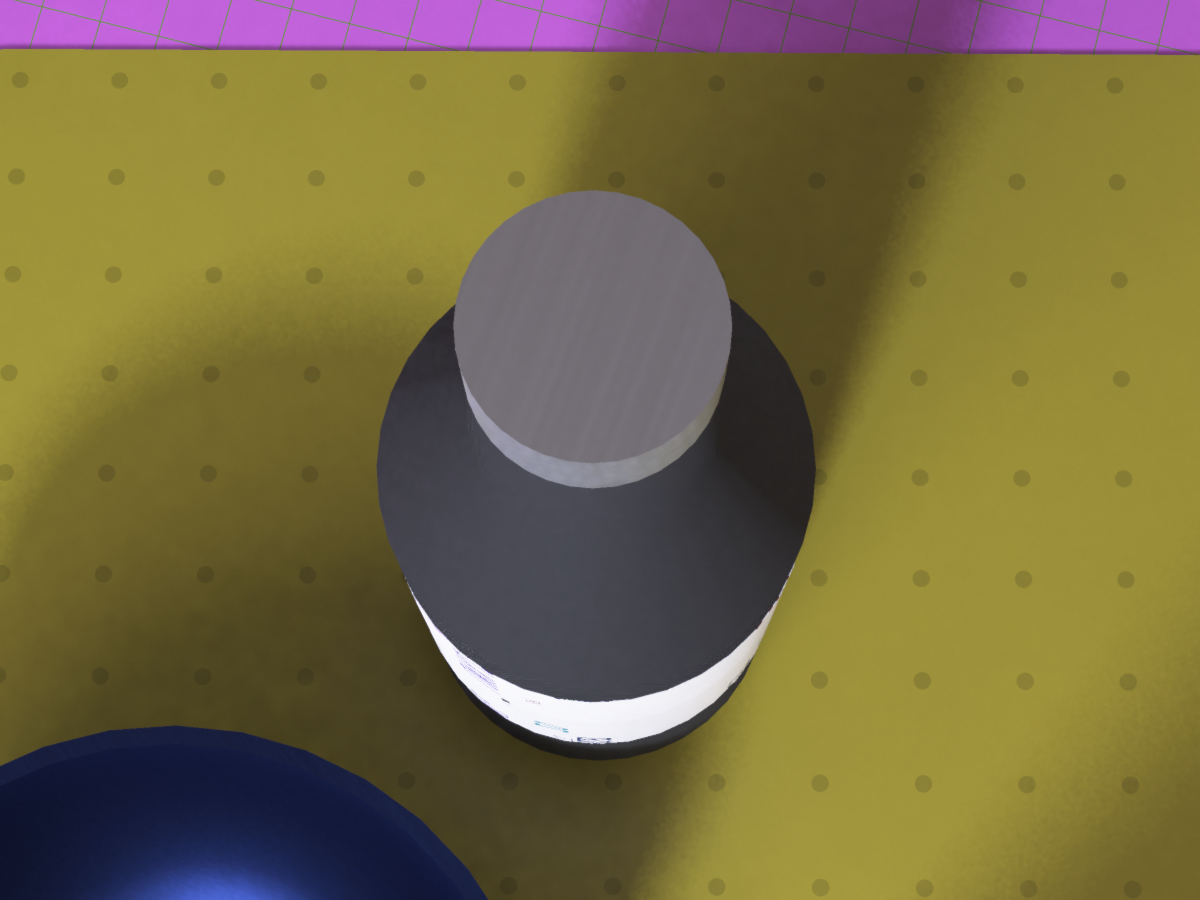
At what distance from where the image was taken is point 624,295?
341 mm

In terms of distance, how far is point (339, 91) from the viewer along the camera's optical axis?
585 millimetres

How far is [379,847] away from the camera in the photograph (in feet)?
1.739

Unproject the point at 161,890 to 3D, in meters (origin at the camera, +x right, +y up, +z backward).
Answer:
(-0.076, -0.077, -0.551)

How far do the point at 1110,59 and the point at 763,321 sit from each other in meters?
0.081

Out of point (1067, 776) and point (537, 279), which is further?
point (1067, 776)

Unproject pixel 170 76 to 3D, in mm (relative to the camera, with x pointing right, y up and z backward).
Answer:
(-79, 69, -585)

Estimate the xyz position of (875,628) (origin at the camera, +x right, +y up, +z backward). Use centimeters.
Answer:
(4.9, -3.2, -56.7)

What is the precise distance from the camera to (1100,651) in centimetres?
56.7

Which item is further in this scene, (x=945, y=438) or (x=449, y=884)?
(x=945, y=438)

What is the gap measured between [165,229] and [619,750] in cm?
12.9

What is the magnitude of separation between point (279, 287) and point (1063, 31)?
0.152 meters

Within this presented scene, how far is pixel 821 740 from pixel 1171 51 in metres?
0.144

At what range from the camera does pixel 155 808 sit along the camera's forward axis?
53.8 centimetres

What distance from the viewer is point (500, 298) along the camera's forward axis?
34.1 centimetres

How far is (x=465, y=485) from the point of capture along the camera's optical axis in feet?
1.308

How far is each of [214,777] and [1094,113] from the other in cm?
20.2

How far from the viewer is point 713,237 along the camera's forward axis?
58.0 cm

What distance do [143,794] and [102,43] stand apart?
0.473 ft

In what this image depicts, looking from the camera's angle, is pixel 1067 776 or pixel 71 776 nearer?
pixel 71 776

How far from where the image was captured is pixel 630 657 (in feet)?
1.379

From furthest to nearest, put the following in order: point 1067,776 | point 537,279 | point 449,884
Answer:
point 1067,776 > point 449,884 > point 537,279

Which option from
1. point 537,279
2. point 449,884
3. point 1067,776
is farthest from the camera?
point 1067,776
